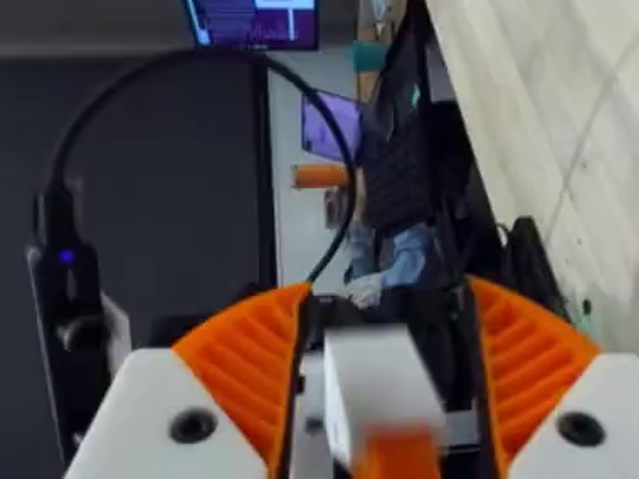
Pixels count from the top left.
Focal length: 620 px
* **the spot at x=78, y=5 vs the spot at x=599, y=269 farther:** spot at x=78, y=5
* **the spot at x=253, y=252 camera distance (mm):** 1733
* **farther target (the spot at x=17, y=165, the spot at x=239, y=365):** spot at x=17, y=165
